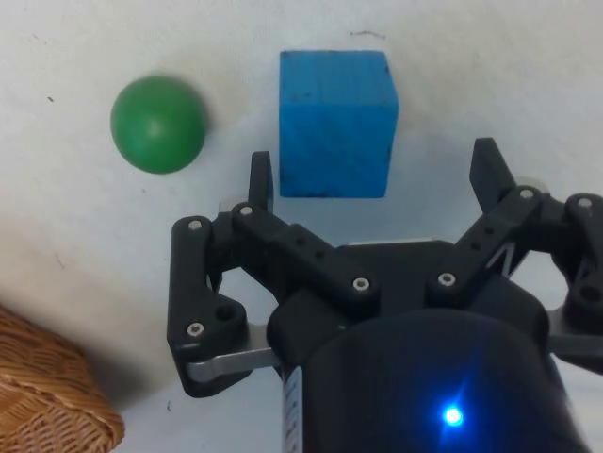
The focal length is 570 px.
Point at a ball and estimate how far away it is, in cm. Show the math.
Location: (157, 124)
Edge pixels: (159, 75), (159, 174)
Apparent span = 174 - 75 = 99 px
Physical span ~ 4.4 cm
Depth = focal length * physical span / apparent span = 570 * 4.4 / 99 = 25.3 cm
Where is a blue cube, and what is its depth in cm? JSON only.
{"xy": [335, 122], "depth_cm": 23.7}
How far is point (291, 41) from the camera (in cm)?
26.6
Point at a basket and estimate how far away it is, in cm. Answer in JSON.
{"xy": [52, 396], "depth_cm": 35.2}
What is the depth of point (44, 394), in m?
0.35
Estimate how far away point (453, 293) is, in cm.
13.3
